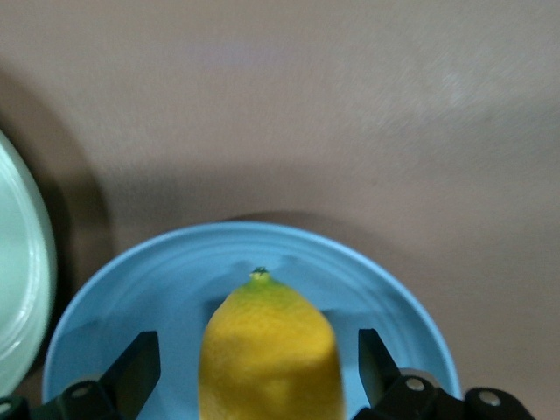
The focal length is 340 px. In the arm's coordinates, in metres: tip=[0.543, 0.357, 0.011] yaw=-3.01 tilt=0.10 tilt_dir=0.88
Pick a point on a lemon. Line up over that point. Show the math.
Lemon: at (266, 355)
Spot straight below the gripper: (259, 334)
Gap right in the picture ≈ 0.008 m
Gap up in the picture ≈ 0.015 m (measured in the arm's xy plane; from this camera angle, the point appears below the landing spot)
Picture right, in the arm's axes = (cos(yaw), sin(yaw)) = (cos(-3.01), sin(-3.01)) = (-0.991, -0.131)
Picture up, in the arm's axes = (-sin(yaw), cos(yaw)) = (0.131, -0.991)
Move = gap right * picture right + gap up * picture up = 0.008 * (-0.991, -0.131) + 0.015 * (0.131, -0.991) = (-0.006, -0.016) m
Target = tip + move = (0.543, 0.357) + (-0.006, -0.016) = (0.537, 0.341) m
Distance to move = sqrt((-0.006)^2 + (-0.016)^2) = 0.017 m
Already lined up (within 0.02 m)? 0.017 < 0.02, so yes
